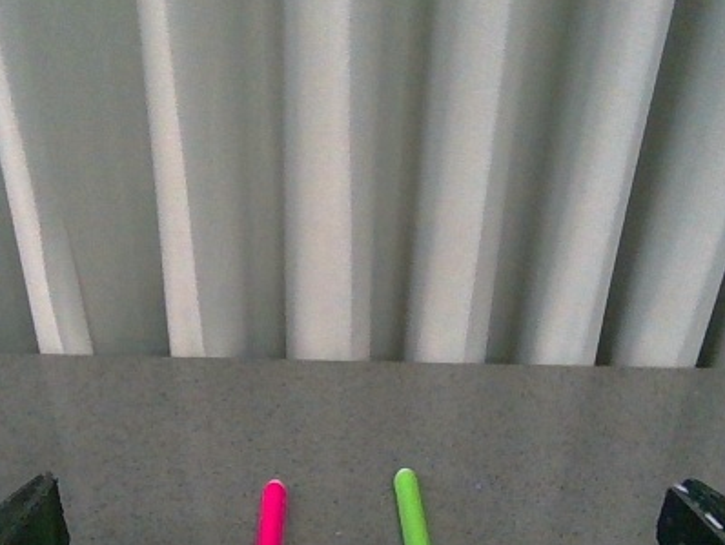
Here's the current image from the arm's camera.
Tell me the depth offset from point (394, 473) to point (696, 215). (in cm)
9.5

Tell me the depth offset from point (549, 496) to point (556, 349). (in cm)
17.1

Do you think point (636, 294) or the pale pleated curtain near (345, 130) is closer to the camera?
pale pleated curtain near (345, 130)

How far is point (674, 443) from me, looking through this camera, in cm?
56.7

Say the depth of point (418, 51). (in cm)
58.9

